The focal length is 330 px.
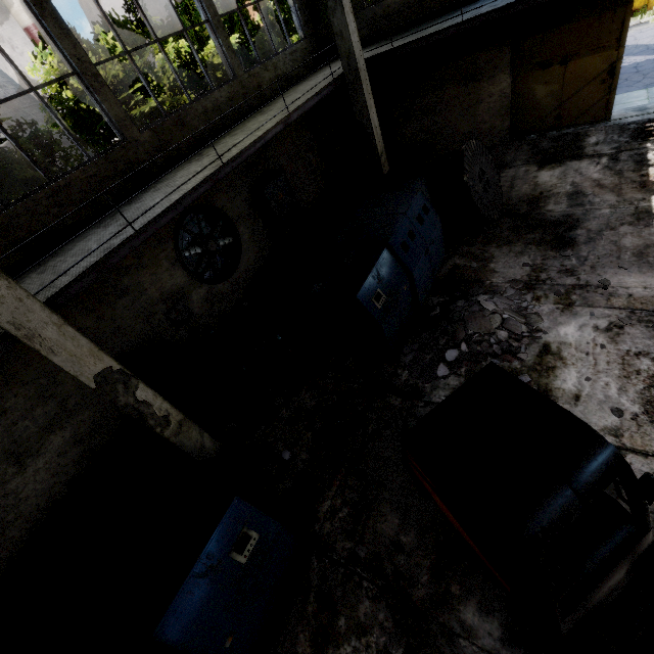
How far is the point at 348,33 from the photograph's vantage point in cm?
855

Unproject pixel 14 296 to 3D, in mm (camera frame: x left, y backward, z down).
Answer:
(3673, -3848, -355)

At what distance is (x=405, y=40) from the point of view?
921 centimetres

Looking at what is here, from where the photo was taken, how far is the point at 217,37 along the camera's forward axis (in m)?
8.80

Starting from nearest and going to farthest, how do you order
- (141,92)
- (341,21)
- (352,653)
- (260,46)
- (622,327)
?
(352,653) → (622,327) → (341,21) → (141,92) → (260,46)

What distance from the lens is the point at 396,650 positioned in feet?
12.6

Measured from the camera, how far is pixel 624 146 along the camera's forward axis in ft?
29.6

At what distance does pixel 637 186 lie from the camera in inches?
306

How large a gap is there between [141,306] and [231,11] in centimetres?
850

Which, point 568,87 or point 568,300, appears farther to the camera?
point 568,87

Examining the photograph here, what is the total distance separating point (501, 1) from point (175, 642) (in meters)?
13.5

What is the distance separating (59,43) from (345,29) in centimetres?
647

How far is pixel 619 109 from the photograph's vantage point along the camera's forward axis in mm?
11156

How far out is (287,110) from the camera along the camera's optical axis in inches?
307

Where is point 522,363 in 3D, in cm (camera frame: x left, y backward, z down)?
(-345, -576, 64)

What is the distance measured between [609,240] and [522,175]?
13.0ft

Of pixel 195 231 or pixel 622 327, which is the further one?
pixel 195 231

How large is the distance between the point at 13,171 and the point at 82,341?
18528 mm

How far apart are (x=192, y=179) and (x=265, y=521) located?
20.3 feet

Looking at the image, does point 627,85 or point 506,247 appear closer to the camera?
point 506,247

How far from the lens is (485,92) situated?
10.9 m

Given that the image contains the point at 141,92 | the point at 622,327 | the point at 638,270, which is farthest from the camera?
the point at 141,92

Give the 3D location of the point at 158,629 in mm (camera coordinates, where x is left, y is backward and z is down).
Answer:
(1717, -3340, 3095)
